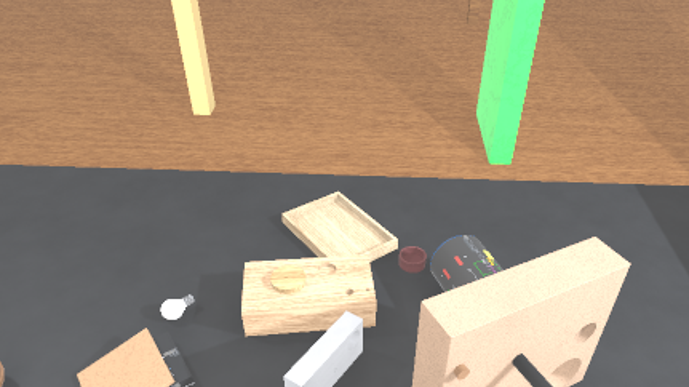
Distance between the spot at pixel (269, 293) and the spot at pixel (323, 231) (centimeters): 18
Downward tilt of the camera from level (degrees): 34
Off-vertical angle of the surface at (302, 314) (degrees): 2
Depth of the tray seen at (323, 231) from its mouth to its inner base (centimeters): 1
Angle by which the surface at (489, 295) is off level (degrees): 0
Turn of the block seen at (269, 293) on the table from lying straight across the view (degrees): 5
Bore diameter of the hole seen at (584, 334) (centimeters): 3
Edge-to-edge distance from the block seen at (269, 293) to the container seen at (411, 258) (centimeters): 5
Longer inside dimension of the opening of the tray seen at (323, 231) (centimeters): 14
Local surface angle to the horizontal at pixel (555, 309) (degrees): 90
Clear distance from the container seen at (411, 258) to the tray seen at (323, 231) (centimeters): 2
